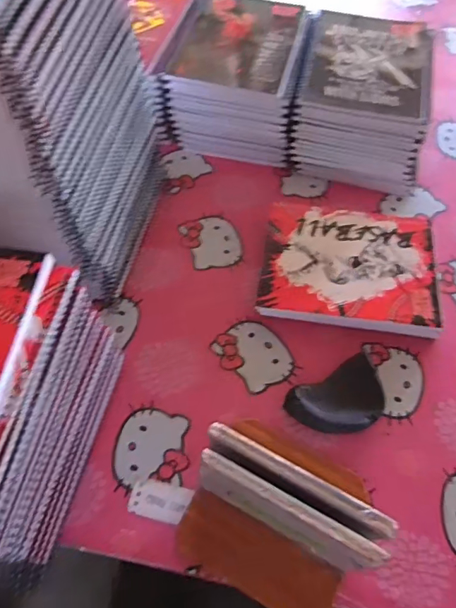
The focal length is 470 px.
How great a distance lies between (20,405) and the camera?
1.021 ft

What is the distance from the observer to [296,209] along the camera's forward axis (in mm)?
567

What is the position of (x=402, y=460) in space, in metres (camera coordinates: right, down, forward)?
(0.173, 0.155, 0.465)

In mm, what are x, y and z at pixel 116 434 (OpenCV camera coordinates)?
(-112, 131, 475)

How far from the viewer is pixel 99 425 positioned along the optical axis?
1.552ft

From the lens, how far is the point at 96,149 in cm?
41.5

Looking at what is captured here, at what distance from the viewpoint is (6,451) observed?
303 mm

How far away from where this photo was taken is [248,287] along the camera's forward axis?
1.830ft

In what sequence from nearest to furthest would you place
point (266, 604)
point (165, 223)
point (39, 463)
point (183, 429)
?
point (39, 463)
point (266, 604)
point (183, 429)
point (165, 223)

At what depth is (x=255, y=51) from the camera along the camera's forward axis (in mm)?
583

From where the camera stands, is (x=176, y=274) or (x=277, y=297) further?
(x=176, y=274)

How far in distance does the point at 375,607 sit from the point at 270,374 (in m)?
0.23

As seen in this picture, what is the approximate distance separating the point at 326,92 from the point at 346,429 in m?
0.39

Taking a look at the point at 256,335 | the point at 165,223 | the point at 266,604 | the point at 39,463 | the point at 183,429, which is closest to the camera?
the point at 39,463

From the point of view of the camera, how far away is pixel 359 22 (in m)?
0.61

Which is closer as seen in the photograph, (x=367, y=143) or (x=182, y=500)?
(x=182, y=500)

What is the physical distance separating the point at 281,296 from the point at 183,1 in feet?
1.47

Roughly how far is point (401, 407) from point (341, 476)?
0.10 meters

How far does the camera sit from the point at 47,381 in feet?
1.16

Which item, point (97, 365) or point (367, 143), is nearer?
point (97, 365)

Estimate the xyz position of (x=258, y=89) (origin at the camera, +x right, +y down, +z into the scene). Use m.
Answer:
(0.037, -0.257, 0.557)

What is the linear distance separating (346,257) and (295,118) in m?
0.18

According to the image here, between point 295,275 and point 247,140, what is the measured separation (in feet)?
0.71
